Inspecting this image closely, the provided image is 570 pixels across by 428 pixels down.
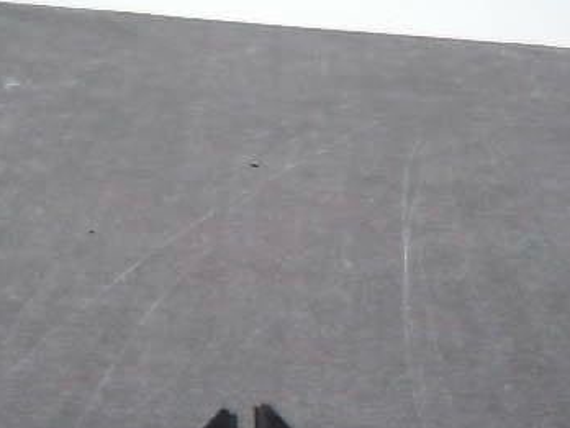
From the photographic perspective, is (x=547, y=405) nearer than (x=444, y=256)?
Yes

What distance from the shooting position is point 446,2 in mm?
687

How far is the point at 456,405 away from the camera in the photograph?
11.59 inches

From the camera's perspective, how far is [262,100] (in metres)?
0.54

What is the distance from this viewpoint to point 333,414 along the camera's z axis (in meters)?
0.28

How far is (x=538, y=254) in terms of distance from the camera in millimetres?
401

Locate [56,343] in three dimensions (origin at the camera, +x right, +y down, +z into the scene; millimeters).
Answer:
(-94, 53, 297)

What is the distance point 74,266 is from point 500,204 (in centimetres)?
24.8

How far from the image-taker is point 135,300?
32.8 centimetres

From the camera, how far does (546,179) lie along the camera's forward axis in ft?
1.57

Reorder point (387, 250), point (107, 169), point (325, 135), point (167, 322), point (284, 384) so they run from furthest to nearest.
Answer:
point (325, 135), point (107, 169), point (387, 250), point (167, 322), point (284, 384)

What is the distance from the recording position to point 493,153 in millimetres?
504

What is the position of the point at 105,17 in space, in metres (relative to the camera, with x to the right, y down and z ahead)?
(-0.161, -0.175, 0.667)

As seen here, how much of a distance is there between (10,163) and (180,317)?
16.8 cm

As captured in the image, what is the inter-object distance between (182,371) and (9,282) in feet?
0.32

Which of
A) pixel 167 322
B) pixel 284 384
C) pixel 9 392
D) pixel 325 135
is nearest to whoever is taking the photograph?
pixel 9 392

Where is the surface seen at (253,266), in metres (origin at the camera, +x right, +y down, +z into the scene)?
(-0.016, 0.026, 0.361)

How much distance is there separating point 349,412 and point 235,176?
0.19 metres

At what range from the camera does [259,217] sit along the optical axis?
0.40 m

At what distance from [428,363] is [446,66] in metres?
0.39

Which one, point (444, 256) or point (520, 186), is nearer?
point (444, 256)

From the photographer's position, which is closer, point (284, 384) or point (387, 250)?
point (284, 384)

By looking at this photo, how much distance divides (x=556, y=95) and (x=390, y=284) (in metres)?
0.33
